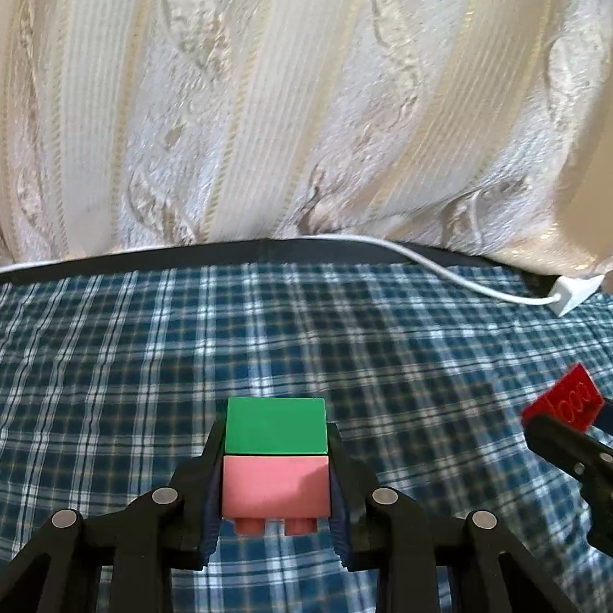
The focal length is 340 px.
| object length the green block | 0.031 m |
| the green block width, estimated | 0.018 m |
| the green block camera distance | 0.101 m |
